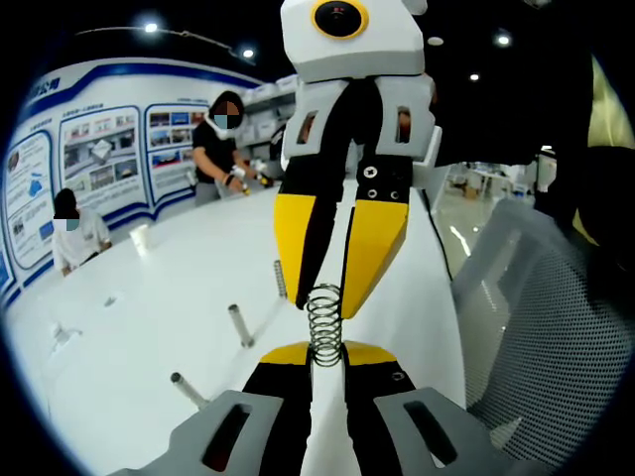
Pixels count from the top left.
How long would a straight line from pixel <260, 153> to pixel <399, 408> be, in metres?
3.147

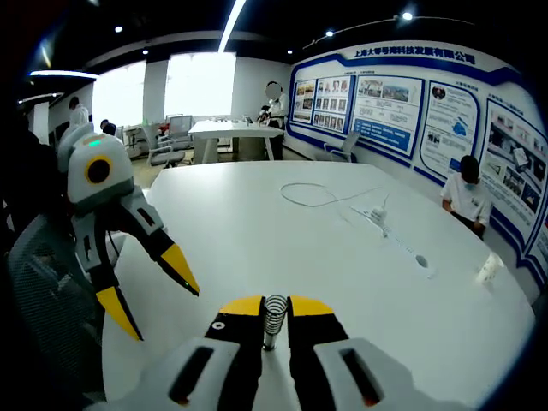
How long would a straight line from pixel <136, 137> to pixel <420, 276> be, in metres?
5.150

